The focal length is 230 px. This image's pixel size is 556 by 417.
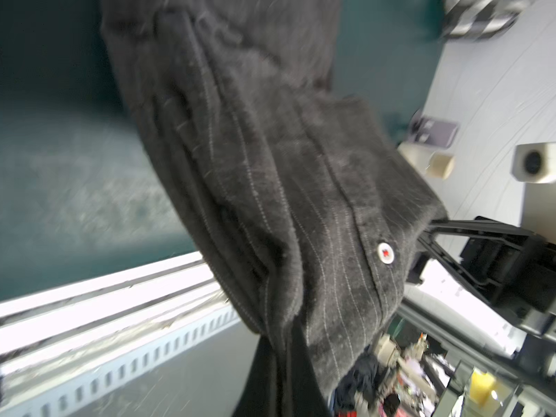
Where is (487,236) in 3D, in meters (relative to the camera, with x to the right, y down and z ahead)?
(0.201, 0.025, 0.225)

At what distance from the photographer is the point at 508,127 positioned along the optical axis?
508 millimetres

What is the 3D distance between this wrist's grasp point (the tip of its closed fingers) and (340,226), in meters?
0.06

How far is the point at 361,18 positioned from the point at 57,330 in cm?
42.8

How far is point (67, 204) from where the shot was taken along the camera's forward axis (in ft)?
0.52

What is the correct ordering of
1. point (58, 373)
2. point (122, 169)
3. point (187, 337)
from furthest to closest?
1. point (187, 337)
2. point (58, 373)
3. point (122, 169)

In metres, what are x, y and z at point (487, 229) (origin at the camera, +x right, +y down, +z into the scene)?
(0.200, 0.018, 0.224)

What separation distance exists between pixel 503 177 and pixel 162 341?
2.351 feet

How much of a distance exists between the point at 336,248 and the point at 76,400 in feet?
0.90

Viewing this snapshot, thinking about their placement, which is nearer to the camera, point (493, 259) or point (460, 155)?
point (493, 259)

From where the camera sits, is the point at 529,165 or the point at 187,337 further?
the point at 187,337

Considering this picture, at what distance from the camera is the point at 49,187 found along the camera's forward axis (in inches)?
5.84

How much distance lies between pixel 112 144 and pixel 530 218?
1.188 feet

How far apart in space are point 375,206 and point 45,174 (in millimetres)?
210

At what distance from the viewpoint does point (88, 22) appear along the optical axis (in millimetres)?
133

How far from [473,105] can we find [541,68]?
0.366ft

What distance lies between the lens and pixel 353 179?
15.2 cm

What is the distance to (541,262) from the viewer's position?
8.04 inches

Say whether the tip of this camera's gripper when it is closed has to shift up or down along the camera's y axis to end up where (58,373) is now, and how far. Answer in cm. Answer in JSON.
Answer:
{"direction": "down", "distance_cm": 7.8}

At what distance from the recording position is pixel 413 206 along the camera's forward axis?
0.17m

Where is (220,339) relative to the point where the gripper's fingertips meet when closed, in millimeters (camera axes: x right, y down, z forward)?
(-78, 120, 230)

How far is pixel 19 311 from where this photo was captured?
0.531 feet

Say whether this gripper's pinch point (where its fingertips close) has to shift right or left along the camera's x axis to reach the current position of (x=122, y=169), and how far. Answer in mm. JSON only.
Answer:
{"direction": "left", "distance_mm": 115}

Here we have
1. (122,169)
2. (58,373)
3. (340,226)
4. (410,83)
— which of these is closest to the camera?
(340,226)

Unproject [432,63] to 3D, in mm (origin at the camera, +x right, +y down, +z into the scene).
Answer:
(330, -289, 492)

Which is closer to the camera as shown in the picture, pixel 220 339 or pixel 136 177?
pixel 136 177

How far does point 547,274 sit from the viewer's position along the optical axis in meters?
0.20
